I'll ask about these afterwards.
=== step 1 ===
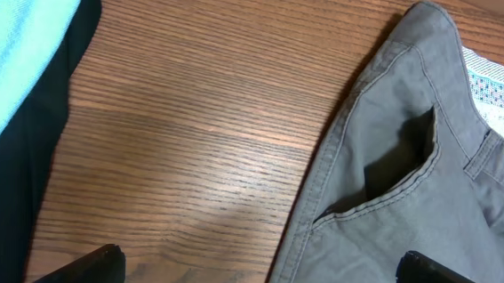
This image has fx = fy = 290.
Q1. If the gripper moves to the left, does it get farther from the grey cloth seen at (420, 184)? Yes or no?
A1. Yes.

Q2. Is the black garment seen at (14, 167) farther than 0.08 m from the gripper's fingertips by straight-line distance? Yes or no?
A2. Yes.

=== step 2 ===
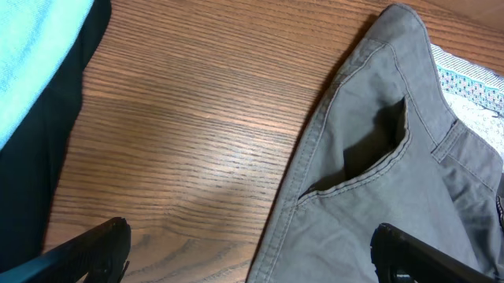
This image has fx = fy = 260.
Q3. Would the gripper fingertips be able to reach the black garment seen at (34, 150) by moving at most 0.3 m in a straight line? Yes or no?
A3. Yes.

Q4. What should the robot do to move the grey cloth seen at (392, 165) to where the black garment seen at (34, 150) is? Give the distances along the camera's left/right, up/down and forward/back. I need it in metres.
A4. Left 0.251 m, up 0.015 m, back 0.064 m.

